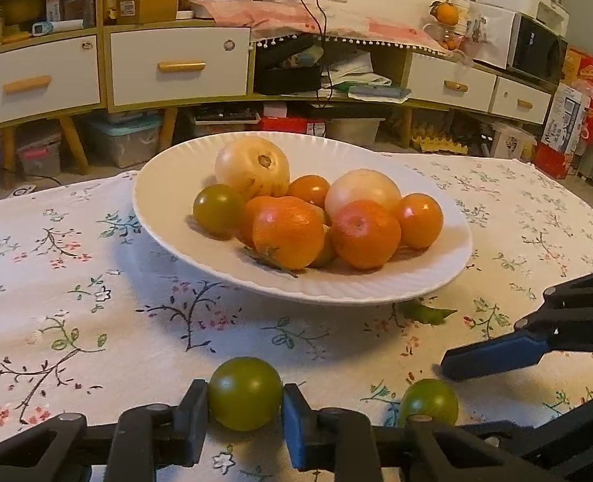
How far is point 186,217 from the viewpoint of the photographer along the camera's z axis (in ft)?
0.74

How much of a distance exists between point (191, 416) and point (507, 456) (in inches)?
3.46

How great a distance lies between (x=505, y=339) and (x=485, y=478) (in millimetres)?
117

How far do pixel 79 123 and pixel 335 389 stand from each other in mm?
1077

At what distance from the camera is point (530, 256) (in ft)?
0.99

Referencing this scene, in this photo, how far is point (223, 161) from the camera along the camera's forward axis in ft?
0.83

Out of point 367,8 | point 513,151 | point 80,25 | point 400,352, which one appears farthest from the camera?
point 513,151

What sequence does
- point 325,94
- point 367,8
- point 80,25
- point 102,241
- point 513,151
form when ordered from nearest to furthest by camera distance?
point 102,241
point 80,25
point 325,94
point 367,8
point 513,151

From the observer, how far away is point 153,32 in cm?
85.1

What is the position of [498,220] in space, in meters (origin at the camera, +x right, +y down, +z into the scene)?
(0.192, -0.025, 0.348)

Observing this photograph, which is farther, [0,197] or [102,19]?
[0,197]

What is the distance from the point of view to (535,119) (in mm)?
1600

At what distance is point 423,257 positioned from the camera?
226 millimetres

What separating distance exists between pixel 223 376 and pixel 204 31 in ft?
3.22

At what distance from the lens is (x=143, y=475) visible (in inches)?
2.43

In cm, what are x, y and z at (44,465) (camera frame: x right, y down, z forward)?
(-4.9, 4.3, 5.8)

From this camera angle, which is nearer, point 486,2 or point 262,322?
point 262,322

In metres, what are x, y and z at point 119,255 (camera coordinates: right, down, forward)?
(-0.106, 0.007, 0.227)

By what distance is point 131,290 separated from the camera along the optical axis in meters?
0.20

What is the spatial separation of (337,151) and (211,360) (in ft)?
0.69

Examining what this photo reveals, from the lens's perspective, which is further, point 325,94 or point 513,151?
point 513,151

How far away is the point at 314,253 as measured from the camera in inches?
8.15

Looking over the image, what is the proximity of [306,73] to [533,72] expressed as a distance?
1.10 metres
